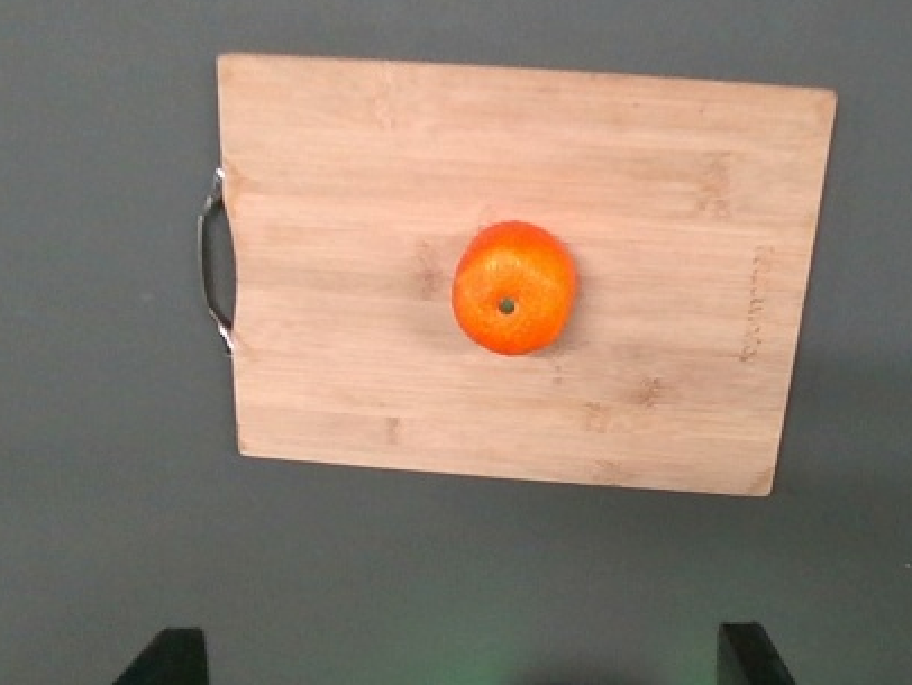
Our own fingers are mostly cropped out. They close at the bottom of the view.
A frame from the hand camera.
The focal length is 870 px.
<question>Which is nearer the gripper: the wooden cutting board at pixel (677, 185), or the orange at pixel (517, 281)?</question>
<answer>It's the orange that's closer.</answer>
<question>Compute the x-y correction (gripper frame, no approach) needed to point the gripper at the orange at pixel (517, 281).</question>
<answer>The sideways and vertical offset from the gripper's axis to the orange at pixel (517, 281) is 0.8 cm right and 7.4 cm up.</answer>
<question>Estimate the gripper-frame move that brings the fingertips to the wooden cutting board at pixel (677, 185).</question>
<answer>Shift 9.4 cm right, 12.6 cm up and 32.0 cm forward.</answer>
